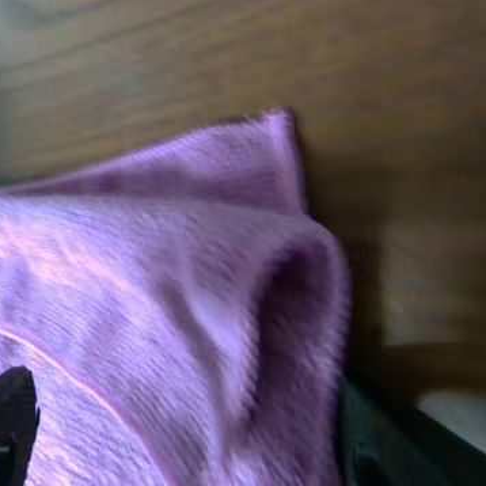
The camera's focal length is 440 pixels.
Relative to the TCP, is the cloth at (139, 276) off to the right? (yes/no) No.
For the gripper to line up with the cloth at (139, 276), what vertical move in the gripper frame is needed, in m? 0.013 up
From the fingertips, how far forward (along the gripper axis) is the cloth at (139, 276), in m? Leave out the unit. 0.031
